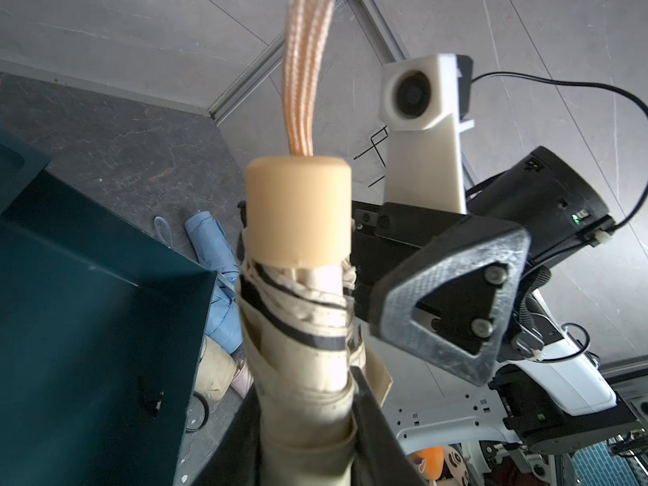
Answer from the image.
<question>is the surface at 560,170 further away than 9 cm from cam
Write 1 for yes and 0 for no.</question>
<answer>1</answer>
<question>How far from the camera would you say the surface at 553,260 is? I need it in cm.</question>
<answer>19.1</answer>
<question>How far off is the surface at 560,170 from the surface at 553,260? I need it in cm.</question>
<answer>5.8</answer>
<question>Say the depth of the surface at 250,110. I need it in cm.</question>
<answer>74.9</answer>
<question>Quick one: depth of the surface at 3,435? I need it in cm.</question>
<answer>14.0</answer>
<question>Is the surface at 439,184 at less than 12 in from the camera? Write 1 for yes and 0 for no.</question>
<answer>1</answer>
